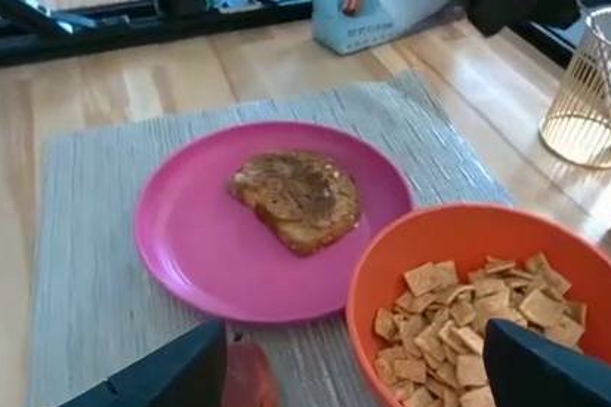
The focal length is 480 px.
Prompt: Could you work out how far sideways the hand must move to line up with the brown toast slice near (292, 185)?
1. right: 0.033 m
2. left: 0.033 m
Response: 2

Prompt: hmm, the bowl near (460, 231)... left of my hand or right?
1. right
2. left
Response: 1

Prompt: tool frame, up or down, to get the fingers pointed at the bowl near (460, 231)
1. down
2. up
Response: 1

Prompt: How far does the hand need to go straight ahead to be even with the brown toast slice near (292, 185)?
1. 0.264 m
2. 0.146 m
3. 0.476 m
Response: 1

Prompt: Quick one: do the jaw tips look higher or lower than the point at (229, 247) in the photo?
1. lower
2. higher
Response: 1

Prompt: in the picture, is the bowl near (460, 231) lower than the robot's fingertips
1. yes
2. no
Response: 2

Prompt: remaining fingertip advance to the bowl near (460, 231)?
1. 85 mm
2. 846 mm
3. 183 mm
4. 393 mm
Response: 3

